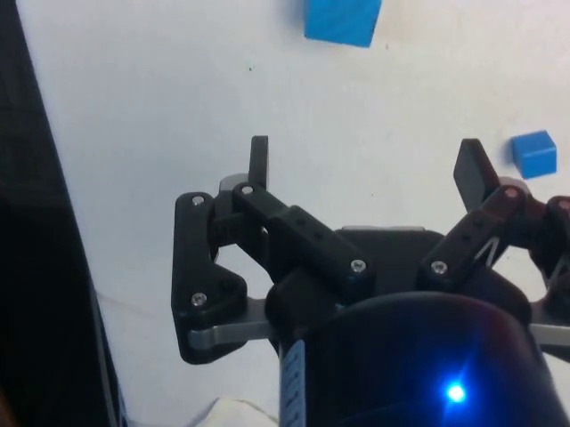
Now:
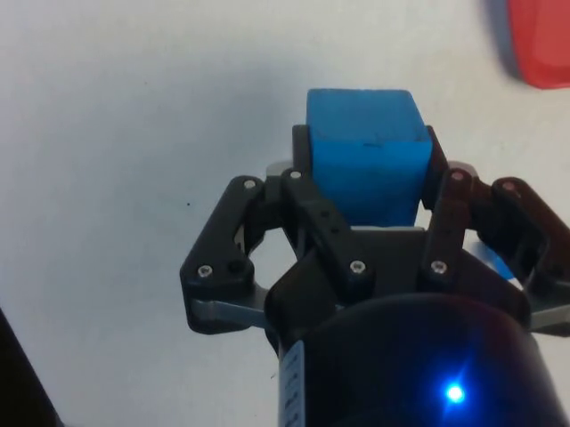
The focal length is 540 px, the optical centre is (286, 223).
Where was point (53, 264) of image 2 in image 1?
[119, 119]
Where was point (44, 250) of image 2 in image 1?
[113, 103]
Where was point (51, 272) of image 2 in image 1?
[115, 127]
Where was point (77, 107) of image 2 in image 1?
out of view
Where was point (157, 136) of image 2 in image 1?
out of view
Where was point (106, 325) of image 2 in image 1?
[156, 189]
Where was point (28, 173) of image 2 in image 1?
[113, 22]
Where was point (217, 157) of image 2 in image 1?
[287, 27]
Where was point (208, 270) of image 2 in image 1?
moved
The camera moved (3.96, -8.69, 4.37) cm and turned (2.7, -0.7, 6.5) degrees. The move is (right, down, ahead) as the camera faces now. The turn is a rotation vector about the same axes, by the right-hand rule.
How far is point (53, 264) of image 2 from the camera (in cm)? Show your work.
Same point in image 1: (119, 119)
Lens distortion: small
Corrected for the turn = (119, 119) rotated by (-2.7, 0.7, -6.5) degrees = (118, 164)
Disparity in y = 164 - 264 = -100 px
Pixels from centre = 164 - 223 = -59 px
Depth = (focal length * move down - pixels from centre * move ahead) / disparity = (540 * (-8.69) - (-59) * 4.37) / (-100) = (-4692.6 - (-257.83)) / (-100) = -4434.77 / (-100) = 44.3 cm
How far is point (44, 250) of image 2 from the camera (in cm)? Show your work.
Same point in image 1: (113, 103)
Lens distortion: small
Corrected for the turn = (113, 103) rotated by (-2.7, 0.7, -6.5) degrees = (111, 149)
Disparity in y = 149 - 250 = -101 px
Pixels from centre = 149 - 223 = -74 px
Depth = (focal length * move down - pixels from centre * move ahead) / disparity = (540 * (-8.69) - (-74) * 4.37) / (-101) = (-4692.6 - (-323.38)) / (-101) = -4369.22 / (-101) = 43.3 cm
